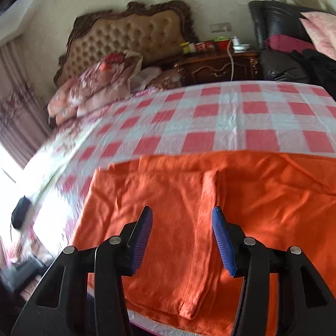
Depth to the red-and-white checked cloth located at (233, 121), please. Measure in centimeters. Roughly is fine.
It's about 30 cm away.

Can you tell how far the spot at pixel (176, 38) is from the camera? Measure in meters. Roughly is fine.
About 1.05 m from the camera.

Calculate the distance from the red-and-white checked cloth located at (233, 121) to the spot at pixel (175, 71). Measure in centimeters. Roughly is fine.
Best guess: 115 cm.

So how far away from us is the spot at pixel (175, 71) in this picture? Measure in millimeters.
Close to 1184 mm.

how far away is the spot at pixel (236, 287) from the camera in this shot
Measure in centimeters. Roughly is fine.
It's roughly 12 cm from the lens.

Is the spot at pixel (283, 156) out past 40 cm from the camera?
no

